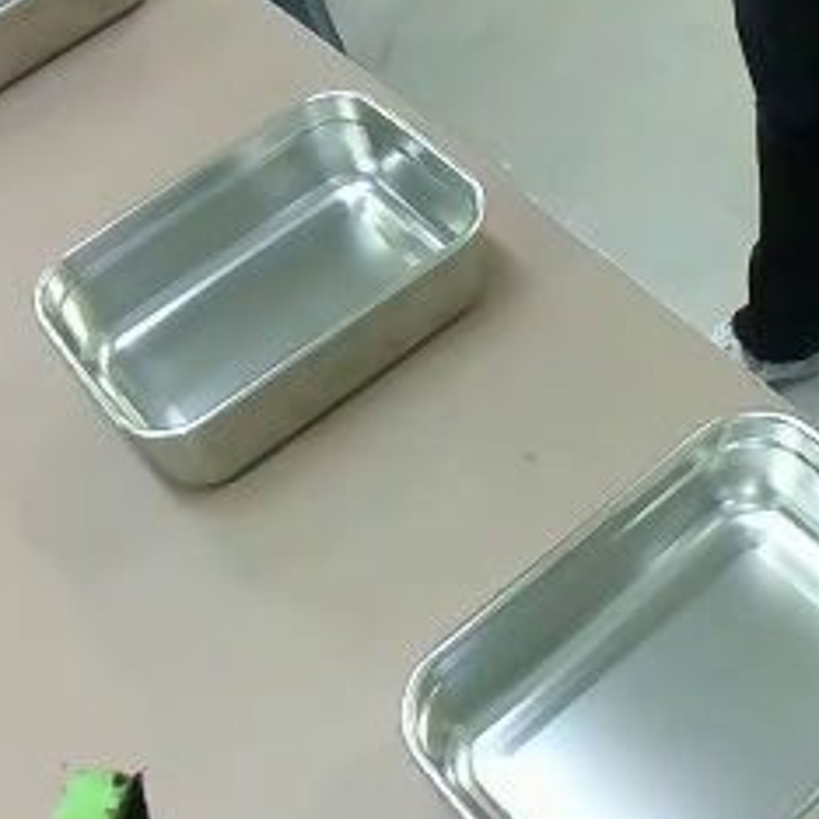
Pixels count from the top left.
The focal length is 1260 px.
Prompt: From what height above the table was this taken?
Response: 43.9 centimetres

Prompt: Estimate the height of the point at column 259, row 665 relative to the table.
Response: 0.0 centimetres

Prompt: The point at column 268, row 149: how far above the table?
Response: 4.4 centimetres

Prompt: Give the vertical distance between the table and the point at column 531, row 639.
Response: 2.9 centimetres

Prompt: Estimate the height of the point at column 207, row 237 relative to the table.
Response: 2.2 centimetres

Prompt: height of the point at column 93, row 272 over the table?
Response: 4.2 centimetres

